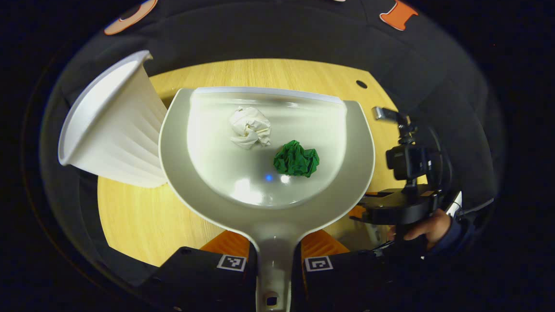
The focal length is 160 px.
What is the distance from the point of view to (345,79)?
551mm

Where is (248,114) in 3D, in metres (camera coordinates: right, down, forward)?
(-0.029, -0.048, 0.150)

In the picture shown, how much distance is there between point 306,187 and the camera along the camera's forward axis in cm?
15.2

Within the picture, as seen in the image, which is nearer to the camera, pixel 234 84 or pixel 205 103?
pixel 205 103

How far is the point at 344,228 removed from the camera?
29.0 cm

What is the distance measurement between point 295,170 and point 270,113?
7.6 cm

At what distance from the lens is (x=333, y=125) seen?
0.563ft

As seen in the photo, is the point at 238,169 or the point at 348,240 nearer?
the point at 238,169

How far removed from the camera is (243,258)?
0.065 m

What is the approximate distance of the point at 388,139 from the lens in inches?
18.97

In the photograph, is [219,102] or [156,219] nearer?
[219,102]

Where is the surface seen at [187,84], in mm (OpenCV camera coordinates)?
(-320, -291, 428)

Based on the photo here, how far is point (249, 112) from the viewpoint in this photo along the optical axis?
0.151 m

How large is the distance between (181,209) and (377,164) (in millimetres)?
546

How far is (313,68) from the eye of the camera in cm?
53.0

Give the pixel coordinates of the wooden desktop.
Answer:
(133,220)

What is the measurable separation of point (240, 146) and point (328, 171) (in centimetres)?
9.8
